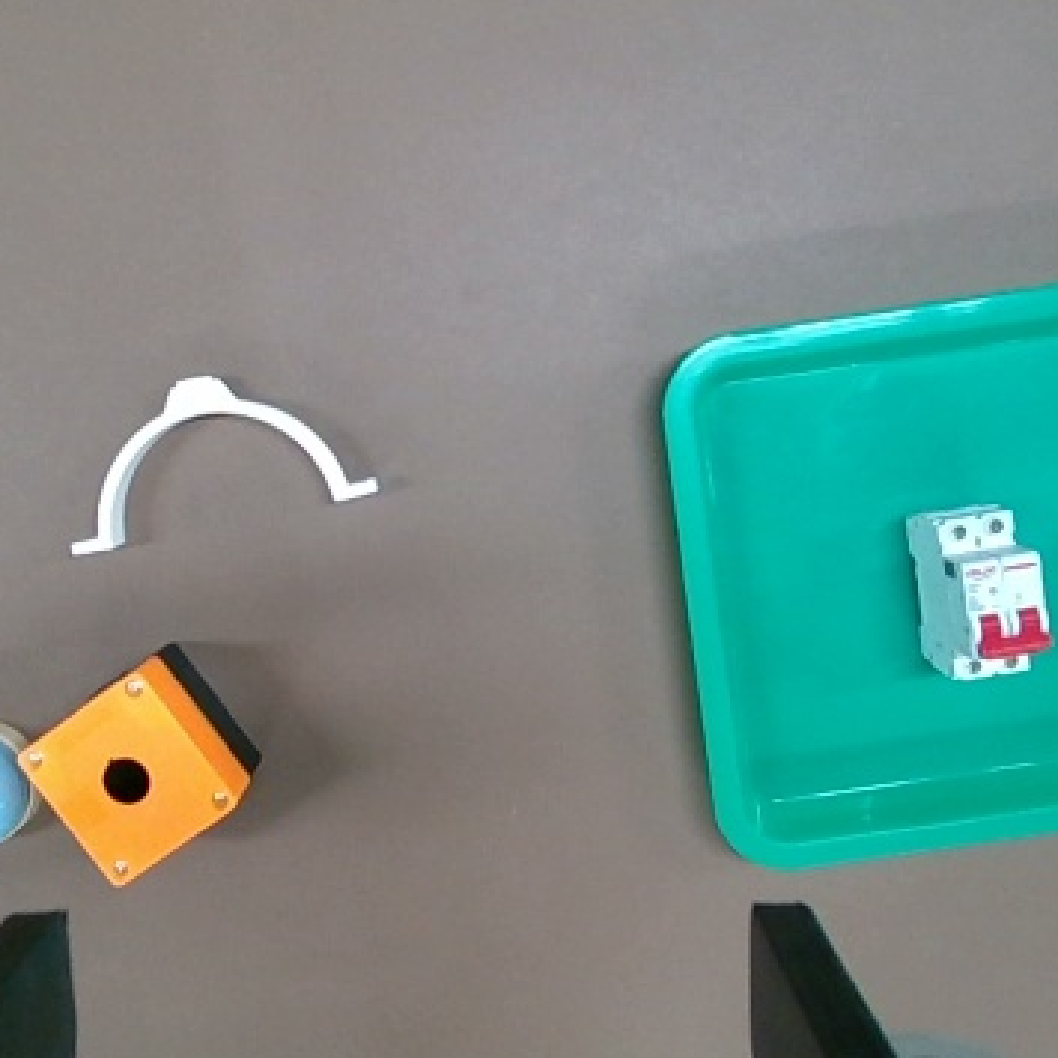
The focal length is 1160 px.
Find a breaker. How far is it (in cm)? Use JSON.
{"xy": [979, 579], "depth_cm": 51.1}
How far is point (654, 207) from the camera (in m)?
0.554
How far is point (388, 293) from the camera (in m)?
0.561
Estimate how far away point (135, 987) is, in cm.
60.7
